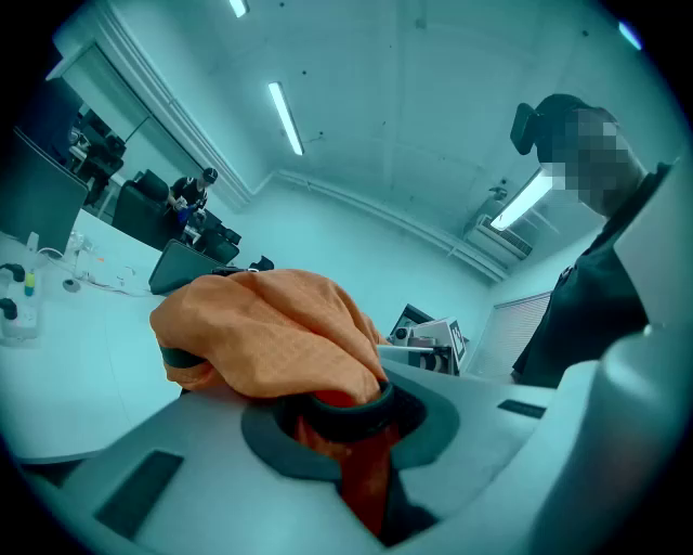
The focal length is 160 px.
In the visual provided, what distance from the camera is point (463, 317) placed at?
7.066 feet

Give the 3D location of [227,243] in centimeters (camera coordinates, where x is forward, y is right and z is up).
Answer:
(227.6, -188.1, 56.2)

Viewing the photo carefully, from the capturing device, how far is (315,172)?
3006mm

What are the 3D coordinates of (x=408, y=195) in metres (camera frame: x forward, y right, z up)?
(2.483, 1.069, 1.392)

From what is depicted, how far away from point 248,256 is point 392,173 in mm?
2910

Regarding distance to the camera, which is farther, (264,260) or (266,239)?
(266,239)

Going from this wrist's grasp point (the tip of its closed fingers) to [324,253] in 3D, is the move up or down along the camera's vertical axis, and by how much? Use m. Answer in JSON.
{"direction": "up", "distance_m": 0.471}

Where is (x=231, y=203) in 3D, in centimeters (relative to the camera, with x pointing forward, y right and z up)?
(297.1, -248.5, 164.1)

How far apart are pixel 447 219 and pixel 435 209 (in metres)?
0.270

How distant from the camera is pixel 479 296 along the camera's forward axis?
2.186 metres

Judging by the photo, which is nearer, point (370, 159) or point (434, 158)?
point (434, 158)

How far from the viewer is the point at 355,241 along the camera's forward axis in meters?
2.685

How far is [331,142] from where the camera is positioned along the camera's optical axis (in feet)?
7.337

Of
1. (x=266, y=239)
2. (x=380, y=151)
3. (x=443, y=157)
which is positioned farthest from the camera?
(x=266, y=239)

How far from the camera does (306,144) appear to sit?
2460 mm

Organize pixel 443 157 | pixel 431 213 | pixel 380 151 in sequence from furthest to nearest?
pixel 431 213 > pixel 380 151 > pixel 443 157

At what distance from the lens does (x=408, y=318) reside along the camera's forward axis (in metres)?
2.270

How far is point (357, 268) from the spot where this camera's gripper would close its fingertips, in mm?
2461

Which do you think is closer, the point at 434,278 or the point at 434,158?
the point at 434,158

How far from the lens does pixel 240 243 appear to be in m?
2.929

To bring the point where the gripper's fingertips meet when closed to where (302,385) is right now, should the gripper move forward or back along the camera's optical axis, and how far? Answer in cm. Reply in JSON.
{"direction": "back", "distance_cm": 4.7}

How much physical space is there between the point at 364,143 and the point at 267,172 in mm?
2266

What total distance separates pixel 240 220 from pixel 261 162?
132.2 cm

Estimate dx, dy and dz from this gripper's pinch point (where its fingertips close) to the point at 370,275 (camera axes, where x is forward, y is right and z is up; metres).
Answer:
(2.391, 0.388, 0.091)

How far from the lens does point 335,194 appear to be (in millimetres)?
2743

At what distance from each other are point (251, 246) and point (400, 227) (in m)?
2.758

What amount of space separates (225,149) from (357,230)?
2.812 meters
